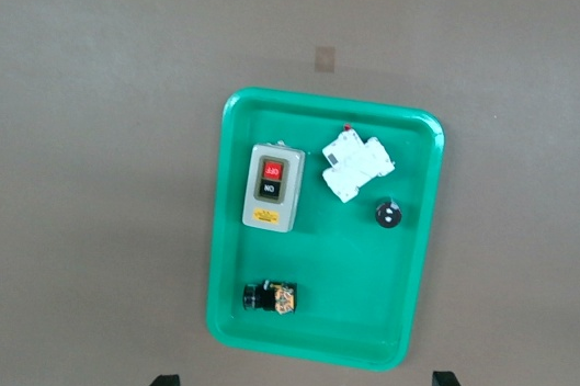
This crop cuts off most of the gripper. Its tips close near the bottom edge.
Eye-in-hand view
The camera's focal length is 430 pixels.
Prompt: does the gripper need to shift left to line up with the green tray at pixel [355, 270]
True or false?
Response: False

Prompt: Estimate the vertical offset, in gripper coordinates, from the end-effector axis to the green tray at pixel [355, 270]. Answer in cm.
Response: 3.7 centimeters down.

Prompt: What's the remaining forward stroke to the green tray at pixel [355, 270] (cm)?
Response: 38.9 centimeters forward.

